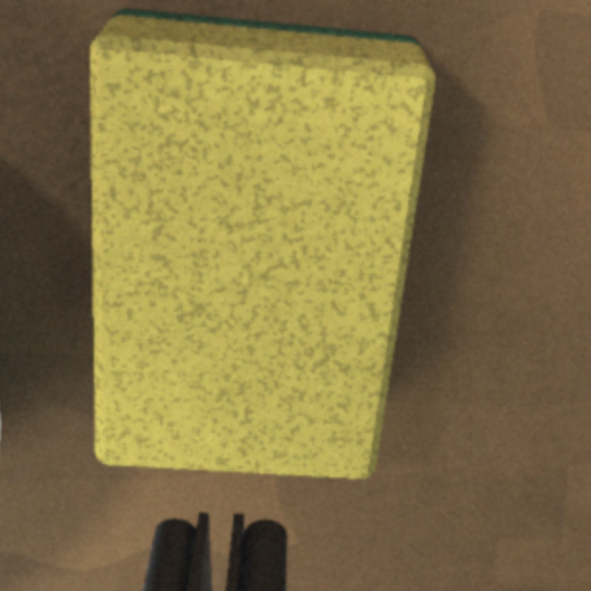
[request] Along the viewing direction, how far away is the sponge at <249, 239>? Reply in plain English.
[reply] It's 188 millimetres away.
[request] Guess how far the spot at <366, 347> is from the lens. Reply in plain English.
[reply] Estimated at 200 millimetres.
[request] Who's farther from the camera here, the spot at <41, 511> or the spot at <206, 178>? Reply in plain English.
[reply] My answer is the spot at <41, 511>.
